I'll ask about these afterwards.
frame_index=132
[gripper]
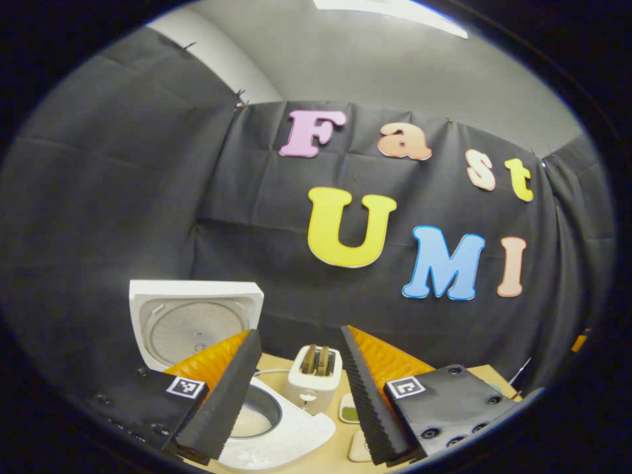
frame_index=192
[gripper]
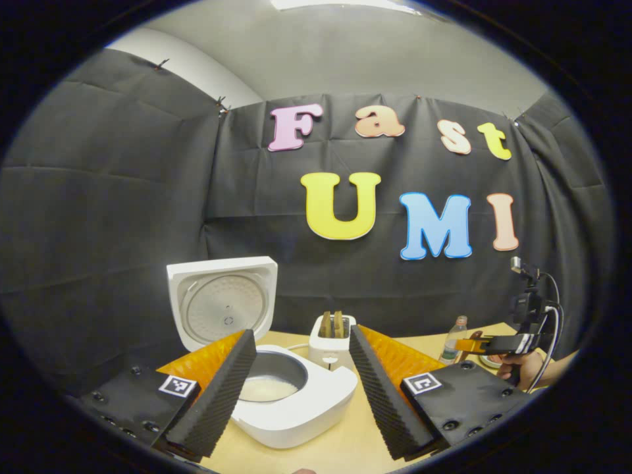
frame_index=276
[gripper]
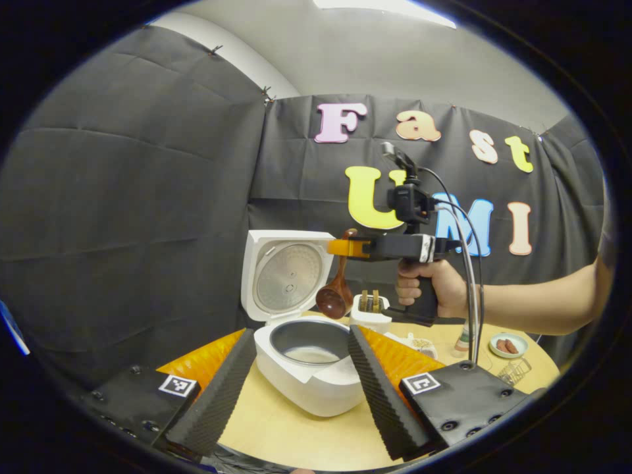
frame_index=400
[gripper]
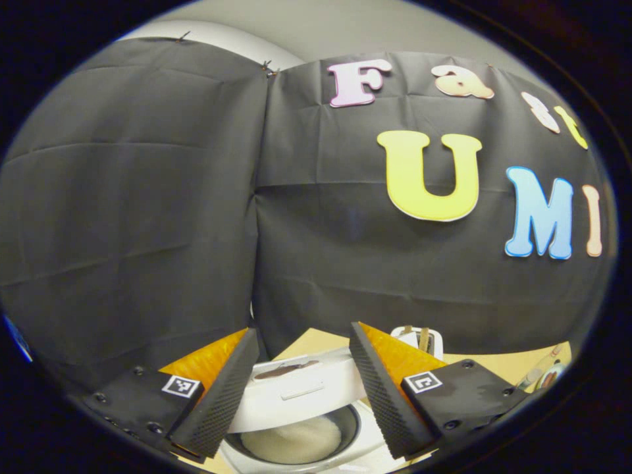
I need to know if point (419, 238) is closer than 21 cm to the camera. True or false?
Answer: false
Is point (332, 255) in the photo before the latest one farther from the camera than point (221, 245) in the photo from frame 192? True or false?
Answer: false
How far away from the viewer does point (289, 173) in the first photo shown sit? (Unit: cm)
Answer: 92.3 cm
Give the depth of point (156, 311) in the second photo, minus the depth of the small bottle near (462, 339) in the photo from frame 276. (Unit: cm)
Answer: 14.1 cm
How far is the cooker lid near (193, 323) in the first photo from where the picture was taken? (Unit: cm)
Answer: 30.0 cm
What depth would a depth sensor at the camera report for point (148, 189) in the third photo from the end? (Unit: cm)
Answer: 66.4 cm
